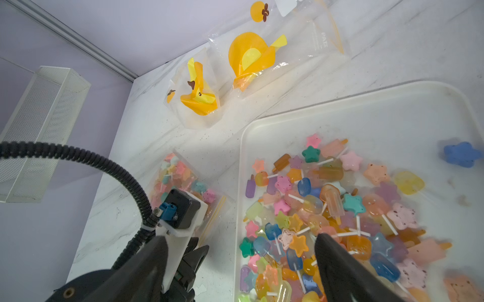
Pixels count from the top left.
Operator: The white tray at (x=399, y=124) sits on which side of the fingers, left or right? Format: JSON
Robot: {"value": "right"}
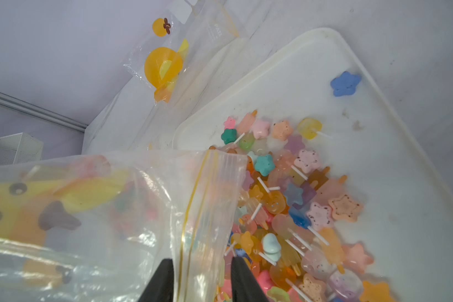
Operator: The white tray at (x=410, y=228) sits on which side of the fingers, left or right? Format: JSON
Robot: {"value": "right"}
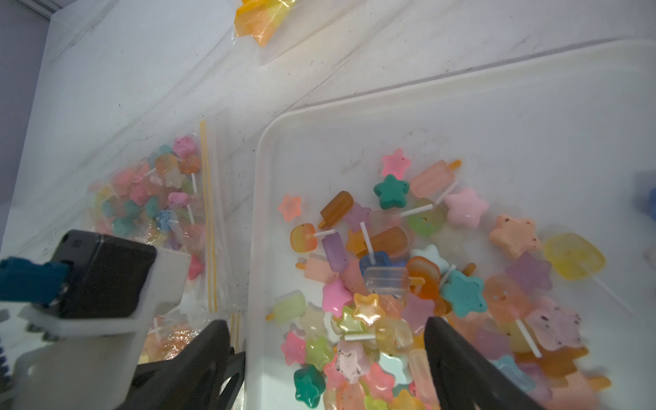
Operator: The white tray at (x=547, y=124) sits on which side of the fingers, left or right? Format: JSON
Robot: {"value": "right"}
